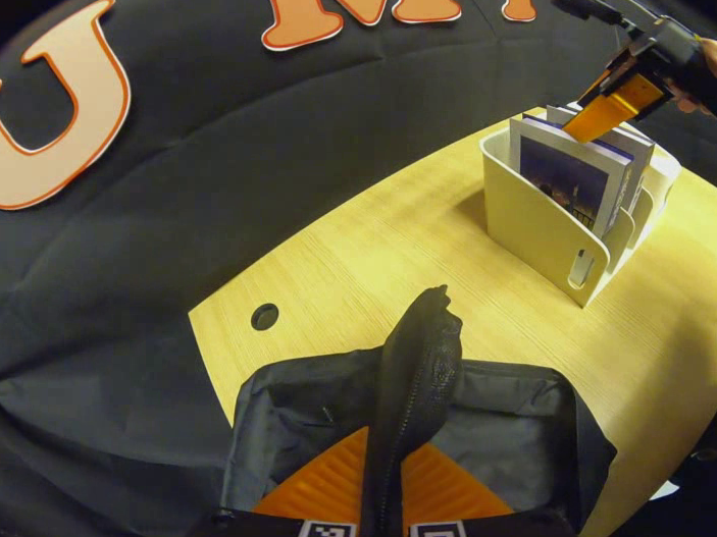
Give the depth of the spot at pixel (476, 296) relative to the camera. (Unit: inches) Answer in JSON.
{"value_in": 18.1}
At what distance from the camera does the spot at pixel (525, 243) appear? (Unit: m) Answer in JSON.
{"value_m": 0.442}
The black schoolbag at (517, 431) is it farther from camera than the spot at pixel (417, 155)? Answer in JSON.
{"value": false}
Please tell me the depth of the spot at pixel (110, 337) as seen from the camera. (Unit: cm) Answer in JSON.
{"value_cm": 49.4}
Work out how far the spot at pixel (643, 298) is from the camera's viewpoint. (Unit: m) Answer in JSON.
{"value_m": 0.369}
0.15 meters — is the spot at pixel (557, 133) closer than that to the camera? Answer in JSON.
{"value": false}
